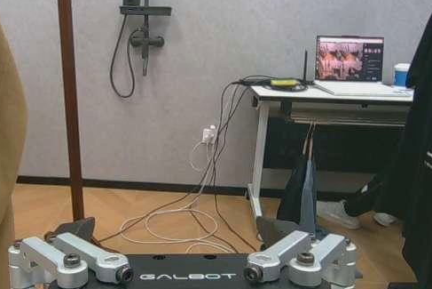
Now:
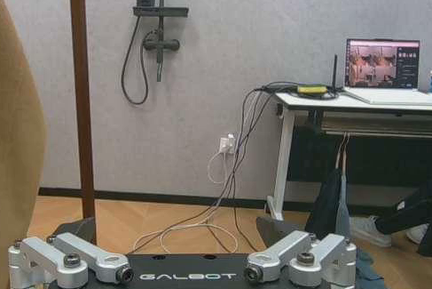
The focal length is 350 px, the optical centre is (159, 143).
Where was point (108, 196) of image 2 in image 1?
[96, 184]
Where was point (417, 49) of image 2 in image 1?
[381, 45]
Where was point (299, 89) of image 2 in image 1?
[272, 82]
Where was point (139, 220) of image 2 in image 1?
[126, 205]
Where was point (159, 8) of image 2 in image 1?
[144, 7]
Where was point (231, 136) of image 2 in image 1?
[212, 127]
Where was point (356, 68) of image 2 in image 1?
[324, 62]
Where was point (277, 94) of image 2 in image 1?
[252, 87]
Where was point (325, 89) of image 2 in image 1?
[295, 82]
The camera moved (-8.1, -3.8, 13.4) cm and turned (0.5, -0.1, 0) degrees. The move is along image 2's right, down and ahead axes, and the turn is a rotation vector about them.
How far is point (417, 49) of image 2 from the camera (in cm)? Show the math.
Match in image 1: (381, 45)
Lens distortion: small
Corrected for the turn = (381, 45) rotated by (-0.5, 0.1, 0) degrees = (381, 48)
Shift in x = 381 - 417 = -36 px
Pixels from centre = 381 - 159 = 222 px
Depth = (focal length · move right - pixels from centre · move ahead) / shift = (350 · (-8.1) - 222 · 13.4) / (-36) = (-2835 - 2974.8) / (-36) = -5809.8 / (-36) = 161.4 cm
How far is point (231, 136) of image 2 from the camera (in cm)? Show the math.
Match in image 1: (212, 127)
Lens distortion: small
Corrected for the turn = (212, 127) rotated by (-0.5, 0.1, 0) degrees = (213, 130)
Shift in x = 213 - 231 = -18 px
Pixels from centre = 213 - 159 = 54 px
Depth = (focal length · move right - pixels from centre · move ahead) / shift = (350 · (-8.1) - 54 · 13.4) / (-18) = (-2835 - 723.6) / (-18) = -3558.6 / (-18) = 197.7 cm
